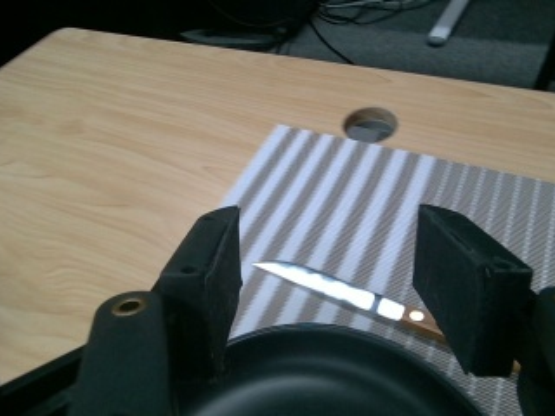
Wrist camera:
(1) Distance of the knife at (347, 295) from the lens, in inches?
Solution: It's about 9.8 inches away.
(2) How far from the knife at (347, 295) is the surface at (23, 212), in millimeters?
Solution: Best guess: 313 millimeters.
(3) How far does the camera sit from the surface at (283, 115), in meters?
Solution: It's roughly 0.375 meters from the lens.
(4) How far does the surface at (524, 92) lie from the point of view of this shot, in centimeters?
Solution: Its depth is about 32.5 centimeters.
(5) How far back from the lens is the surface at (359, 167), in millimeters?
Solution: That's 313 millimeters.
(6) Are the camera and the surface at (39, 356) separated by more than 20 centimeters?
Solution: yes
